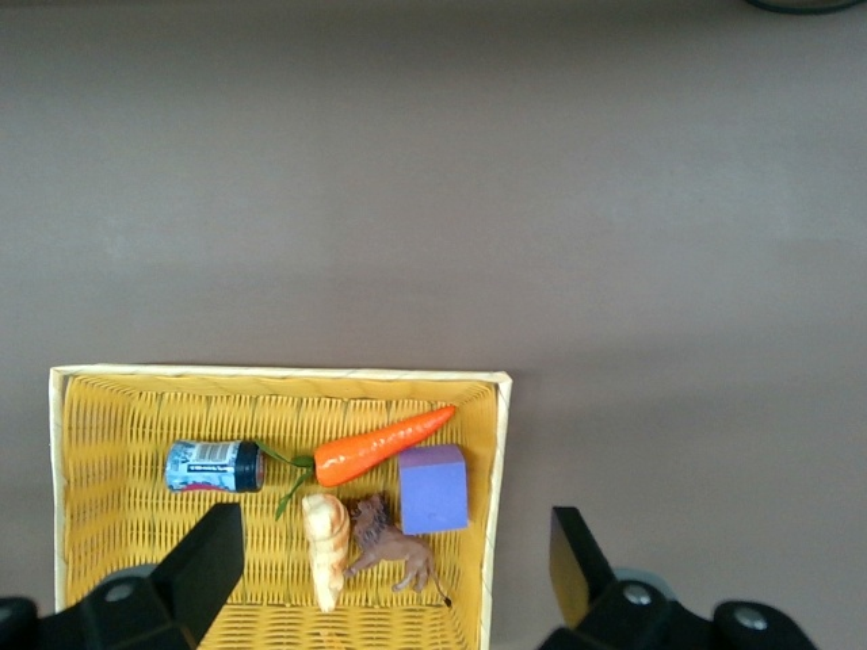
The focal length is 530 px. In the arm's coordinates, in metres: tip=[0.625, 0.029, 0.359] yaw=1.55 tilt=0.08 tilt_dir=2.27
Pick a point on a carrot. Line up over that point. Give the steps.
Carrot: at (339, 461)
Going straight down, the gripper lands at: (401, 374)
Error right in the image ≈ -0.059 m
Error up in the image ≈ -0.084 m
Image right, in the arm's axes = (cos(yaw), sin(yaw)) = (cos(1.55), sin(1.55)) = (0.021, 1.000)
Image up, in the arm's axes = (-sin(yaw), cos(yaw)) = (-1.000, 0.021)
Move = error right · image right + error up · image up = -0.059 · (0.021, 1.000) + (-0.084) · (-1.000, 0.021) = (0.083, -0.061) m
New position = tip + move = (0.625, 0.029) + (0.083, -0.061) = (0.708, -0.032) m
Distance to move = √(0.083² + (-0.061)²) = 0.103 m
Lined up already (within 0.02 m)? 0.103 ≥ 0.02, so no
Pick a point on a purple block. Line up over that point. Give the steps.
Purple block: at (431, 470)
Going straight down, the gripper lands at: (401, 374)
Error right in the image ≈ 0.025 m
Error up in the image ≈ -0.089 m
Image right, in the arm's axes = (cos(yaw), sin(yaw)) = (cos(1.55), sin(1.55)) = (0.021, 1.000)
Image up, in the arm's axes = (-sin(yaw), cos(yaw)) = (-1.000, 0.021)
Move = error right · image right + error up · image up = 0.025 · (0.021, 1.000) + (-0.089) · (-1.000, 0.021) = (0.090, 0.023) m
New position = tip + move = (0.625, 0.029) + (0.090, 0.023) = (0.715, 0.052) m
Distance to move = √(0.090² + 0.023²) = 0.093 m
Lined up already (within 0.02 m)? 0.093 ≥ 0.02, so no
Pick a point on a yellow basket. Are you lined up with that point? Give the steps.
Yellow basket: at (118, 416)
Going straight down, the gripper lands at: (401, 374)
Error right in the image ≈ -0.267 m
Error up in the image ≈ -0.041 m
Image right, in the arm's axes = (cos(yaw), sin(yaw)) = (cos(1.55), sin(1.55)) = (0.021, 1.000)
Image up, in the arm's axes = (-sin(yaw), cos(yaw)) = (-1.000, 0.021)
Move = error right · image right + error up · image up = -0.267 · (0.021, 1.000) + (-0.041) · (-1.000, 0.021) = (0.035, -0.268) m
New position = tip + move = (0.625, 0.029) + (0.035, -0.268) = (0.660, -0.239) m
Distance to move = √(0.035² + (-0.268)²) = 0.270 m
Lined up (within 0.02 m)? 0.270 ≥ 0.02, so no
